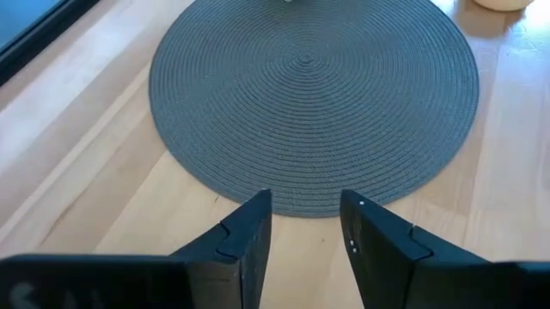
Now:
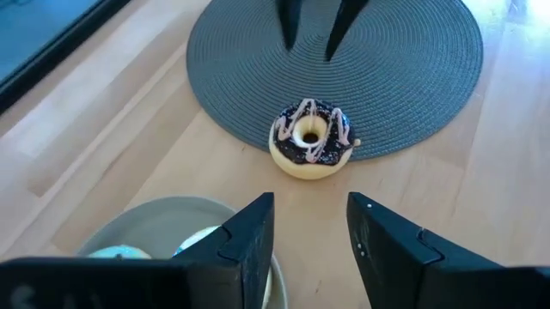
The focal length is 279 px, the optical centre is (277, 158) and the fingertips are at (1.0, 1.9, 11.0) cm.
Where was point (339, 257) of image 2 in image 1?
out of view
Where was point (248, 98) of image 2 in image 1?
[220, 136]
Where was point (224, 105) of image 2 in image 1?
[192, 144]
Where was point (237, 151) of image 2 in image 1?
[208, 203]
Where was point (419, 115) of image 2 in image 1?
[413, 158]
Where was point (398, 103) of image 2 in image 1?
[389, 143]
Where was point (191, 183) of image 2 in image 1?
[156, 239]
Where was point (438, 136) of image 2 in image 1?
[436, 183]
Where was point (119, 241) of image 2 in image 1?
out of view
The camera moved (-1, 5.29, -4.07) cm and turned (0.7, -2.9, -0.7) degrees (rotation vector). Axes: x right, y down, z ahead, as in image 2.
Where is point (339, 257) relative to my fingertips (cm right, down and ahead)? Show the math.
Match in image 1: out of view, so can't triangulate
Depth by eye ≈ 26.3 cm
Right of the camera = (x - centre x) * depth / focal length = (339 - 277) * 26.3 / 279 = 5.8 cm
Down from the camera = (y - centre y) * depth / focal length = (257 - 158) * 26.3 / 279 = 9.3 cm
From the fingertips = (right, down, depth) - fingertips = (5.8, 9.3, 26.3) - (1.0, 1.9, 11.0) = (4.8, 7.4, 15.3) cm
If I closed now, would that point be between the fingertips? no
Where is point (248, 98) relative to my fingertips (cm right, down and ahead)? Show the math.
Match in image 1: (220, 136)
Lens distortion: small
Corrected for the turn = (220, 136) rotated by (-0.7, 2.9, 0.7) degrees = (235, 139)
Parallax in y = 139 - 98 = 41 px
Pixels from centre = 139 - 158 = -19 px
Depth = (focal length * move down - pixels from centre * move ahead) / parallax = (279 * 5.29 - (-19) * (-4.07)) / 41 = (1475.91 - 77.33) / 41 = 1398.58 / 41 = 34.1 cm
Right of the camera = (x - centre x) * depth / focal length = (248 - 277) * 34.1 / 279 = -3.5 cm
Down from the camera = (y - centre y) * depth / focal length = (98 - 158) * 34.1 / 279 = -7.3 cm
From the fingertips = (right, down, depth) - fingertips = (-3.5, -7.3, 34.1) - (1.0, 1.9, 11.0) = (-4.5, -9.2, 23.1) cm
If I closed now, would that point be between the fingertips? no
